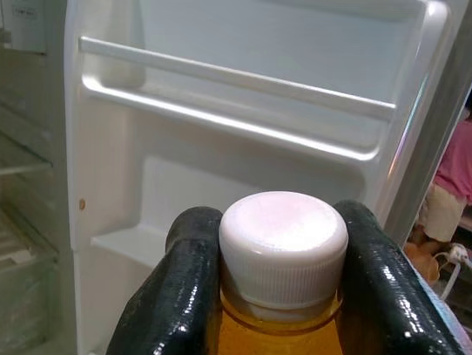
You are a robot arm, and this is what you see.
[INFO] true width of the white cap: 2.6 cm
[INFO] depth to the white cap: 7.3 cm
